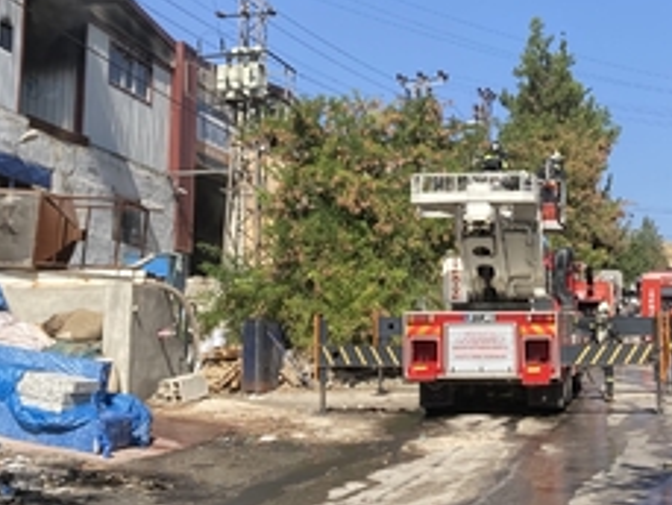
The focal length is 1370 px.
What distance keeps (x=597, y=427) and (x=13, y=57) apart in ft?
47.6

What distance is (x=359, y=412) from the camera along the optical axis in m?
22.4

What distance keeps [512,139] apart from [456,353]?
1850 inches

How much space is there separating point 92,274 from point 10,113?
6.08 metres

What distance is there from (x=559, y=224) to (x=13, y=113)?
459 inches

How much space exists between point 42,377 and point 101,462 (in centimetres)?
163

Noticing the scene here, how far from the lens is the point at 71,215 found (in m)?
28.8

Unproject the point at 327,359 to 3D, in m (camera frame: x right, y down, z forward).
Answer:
(-0.12, 1.68, 22.09)

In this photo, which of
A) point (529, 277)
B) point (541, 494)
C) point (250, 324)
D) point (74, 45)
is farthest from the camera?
point (74, 45)

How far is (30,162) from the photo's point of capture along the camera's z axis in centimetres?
2855

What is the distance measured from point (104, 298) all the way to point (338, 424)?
4.44 metres

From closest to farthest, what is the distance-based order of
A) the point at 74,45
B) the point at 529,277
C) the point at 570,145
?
the point at 529,277
the point at 74,45
the point at 570,145

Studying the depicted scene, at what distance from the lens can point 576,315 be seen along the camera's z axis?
2411cm

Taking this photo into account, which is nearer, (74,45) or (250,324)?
(250,324)

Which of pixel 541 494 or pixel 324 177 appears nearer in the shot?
pixel 541 494

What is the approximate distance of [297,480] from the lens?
14325 millimetres

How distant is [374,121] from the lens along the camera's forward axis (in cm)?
3012

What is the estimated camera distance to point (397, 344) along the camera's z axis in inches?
858

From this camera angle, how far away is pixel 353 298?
28086mm

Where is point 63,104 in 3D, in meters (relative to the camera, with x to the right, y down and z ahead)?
(-5.98, -3.30, 30.81)

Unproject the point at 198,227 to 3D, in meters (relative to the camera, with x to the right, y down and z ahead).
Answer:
(-4.19, -0.80, 42.85)

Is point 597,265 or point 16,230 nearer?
point 16,230

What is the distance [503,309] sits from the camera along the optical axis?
71.5 feet
